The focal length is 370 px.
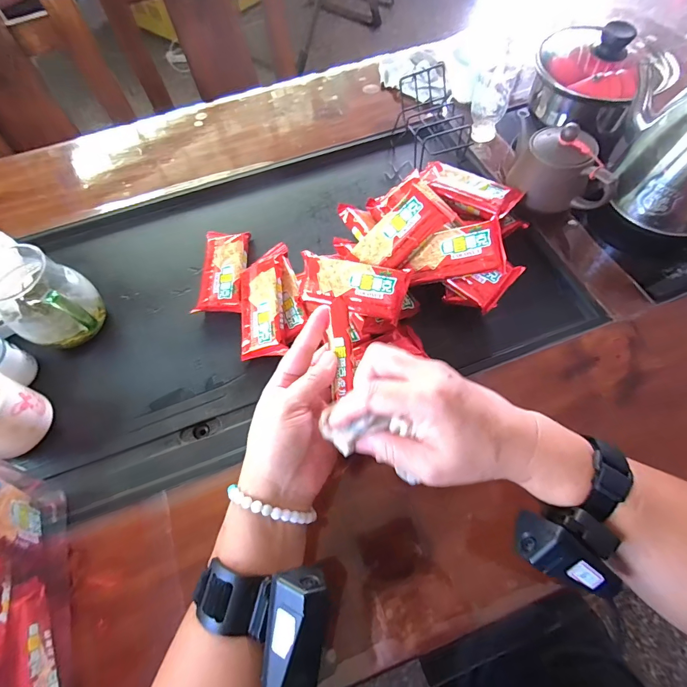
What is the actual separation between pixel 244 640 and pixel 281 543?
0.189 ft

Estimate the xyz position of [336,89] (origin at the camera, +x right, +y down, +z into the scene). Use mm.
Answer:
(-11, -422, 624)

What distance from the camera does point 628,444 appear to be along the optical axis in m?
0.35

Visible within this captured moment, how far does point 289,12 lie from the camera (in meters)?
1.90

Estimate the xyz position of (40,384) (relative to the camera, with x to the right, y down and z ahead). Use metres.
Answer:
(-0.333, 0.045, 0.413)

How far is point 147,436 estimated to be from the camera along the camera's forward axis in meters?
0.39

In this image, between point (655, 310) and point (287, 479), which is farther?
point (655, 310)

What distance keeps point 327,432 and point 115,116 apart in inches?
39.25

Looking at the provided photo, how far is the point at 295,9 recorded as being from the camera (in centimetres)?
186.7

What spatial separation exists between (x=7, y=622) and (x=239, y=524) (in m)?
0.18

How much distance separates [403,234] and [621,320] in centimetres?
24.8

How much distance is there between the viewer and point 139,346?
0.43 meters

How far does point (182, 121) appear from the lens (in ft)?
2.01

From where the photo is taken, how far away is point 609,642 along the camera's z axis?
446mm

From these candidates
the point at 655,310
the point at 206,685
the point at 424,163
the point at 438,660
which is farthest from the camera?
the point at 438,660

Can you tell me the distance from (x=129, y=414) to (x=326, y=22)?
2704 millimetres

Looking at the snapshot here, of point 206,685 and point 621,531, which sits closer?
point 206,685

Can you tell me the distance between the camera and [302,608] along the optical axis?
21.5cm

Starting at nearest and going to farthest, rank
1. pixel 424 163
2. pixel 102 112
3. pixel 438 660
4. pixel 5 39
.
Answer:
pixel 424 163 → pixel 438 660 → pixel 5 39 → pixel 102 112

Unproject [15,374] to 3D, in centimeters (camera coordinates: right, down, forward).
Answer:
(-33.6, 3.2, 38.3)

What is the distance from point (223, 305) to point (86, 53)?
740 mm

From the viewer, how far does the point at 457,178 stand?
45.9 centimetres
